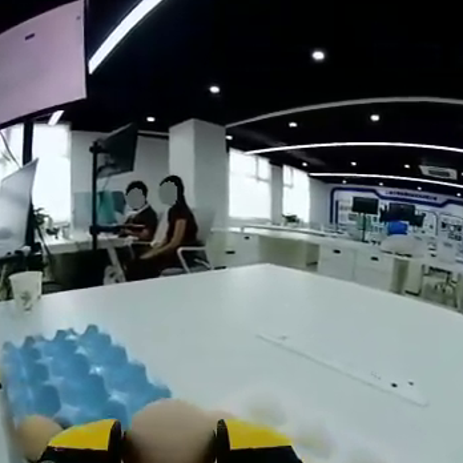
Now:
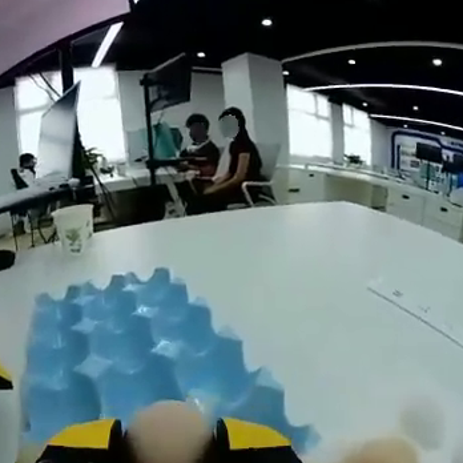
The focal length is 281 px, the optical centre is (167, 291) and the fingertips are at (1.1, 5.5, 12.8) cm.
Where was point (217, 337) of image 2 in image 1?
[152, 387]
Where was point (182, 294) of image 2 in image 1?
[123, 356]
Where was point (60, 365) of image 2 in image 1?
[28, 394]
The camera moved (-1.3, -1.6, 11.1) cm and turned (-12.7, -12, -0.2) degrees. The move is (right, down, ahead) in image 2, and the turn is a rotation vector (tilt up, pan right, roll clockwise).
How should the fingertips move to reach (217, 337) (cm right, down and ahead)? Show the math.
In image 1: (152, 387)
Lens distortion: too large to triangulate
Estimated depth: about 19.1 cm
Right of the camera = (x - centre x) * depth / focal length = (217 - 167) * 19.1 / 281 = 3.4 cm
Down from the camera = (y - centre y) * depth / focal length = (337 - 291) * 19.1 / 281 = 3.1 cm
From the fingertips = (right, down, depth) - fingertips = (3.4, 3.1, 19.1) - (1.1, 5.5, 12.8) = (2.3, -2.4, 6.3) cm
Between the fingers? no
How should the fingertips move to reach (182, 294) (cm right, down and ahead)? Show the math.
In image 1: (123, 356)
Lens distortion: too large to triangulate
Estimated depth: about 25.7 cm
Right of the camera = (x - centre x) * depth / focal length = (182 - 167) * 25.7 / 281 = 1.4 cm
Down from the camera = (y - centre y) * depth / focal length = (294 - 291) * 25.7 / 281 = 0.3 cm
From the fingertips = (right, down, depth) - fingertips = (1.4, 0.3, 25.7) - (1.1, 5.5, 12.8) = (0.3, -5.2, 12.9) cm
Between the fingers? no
